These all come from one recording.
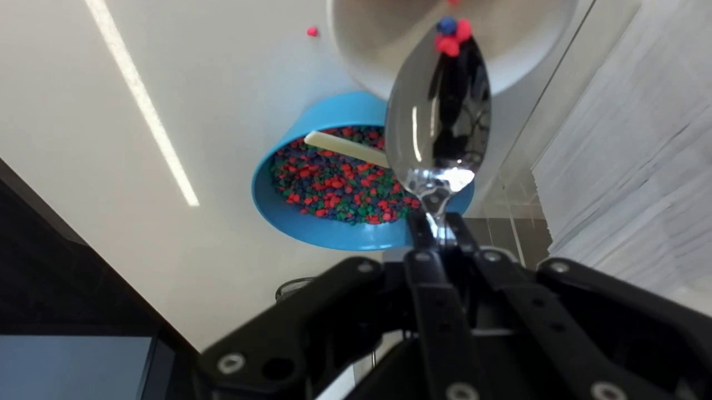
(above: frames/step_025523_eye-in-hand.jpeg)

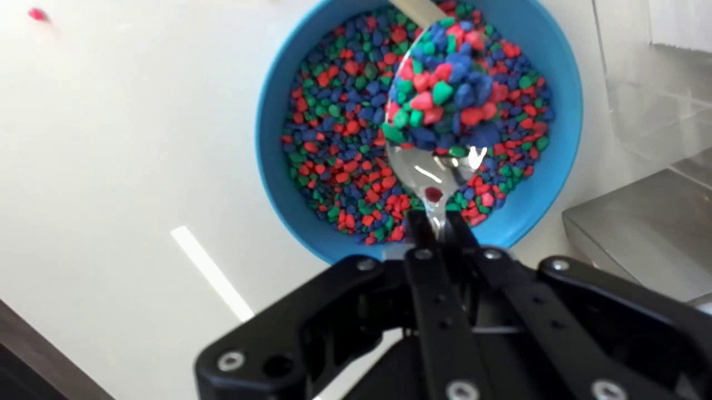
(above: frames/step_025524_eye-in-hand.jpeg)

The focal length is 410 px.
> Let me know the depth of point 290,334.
Approx. 9.2cm.
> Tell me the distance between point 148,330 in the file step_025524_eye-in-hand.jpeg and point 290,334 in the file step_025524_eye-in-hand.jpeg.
Approx. 30.7cm.
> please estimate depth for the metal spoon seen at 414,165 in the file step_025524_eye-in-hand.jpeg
Approx. 16.0cm.
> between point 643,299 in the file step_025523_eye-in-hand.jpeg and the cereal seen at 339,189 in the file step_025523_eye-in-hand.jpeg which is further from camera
The cereal seen at 339,189 in the file step_025523_eye-in-hand.jpeg.
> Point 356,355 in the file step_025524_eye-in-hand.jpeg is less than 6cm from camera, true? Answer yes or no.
No.
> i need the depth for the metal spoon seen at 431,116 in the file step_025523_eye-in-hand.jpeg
Approx. 15.2cm.
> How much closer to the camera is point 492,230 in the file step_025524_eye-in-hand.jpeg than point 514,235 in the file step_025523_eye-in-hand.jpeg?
20.8cm.
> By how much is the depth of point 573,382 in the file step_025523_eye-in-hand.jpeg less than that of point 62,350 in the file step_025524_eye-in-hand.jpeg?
27.4cm.
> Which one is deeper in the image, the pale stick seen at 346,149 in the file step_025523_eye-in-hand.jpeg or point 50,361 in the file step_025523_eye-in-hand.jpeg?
Point 50,361 in the file step_025523_eye-in-hand.jpeg.
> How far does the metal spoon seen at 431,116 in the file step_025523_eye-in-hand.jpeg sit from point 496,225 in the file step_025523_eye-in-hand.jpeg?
Approx. 35.1cm.
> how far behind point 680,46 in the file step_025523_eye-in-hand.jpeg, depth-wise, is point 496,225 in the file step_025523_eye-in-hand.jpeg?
Approx. 25.5cm.
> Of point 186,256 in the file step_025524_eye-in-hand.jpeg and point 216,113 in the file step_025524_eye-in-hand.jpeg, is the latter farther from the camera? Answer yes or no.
No.
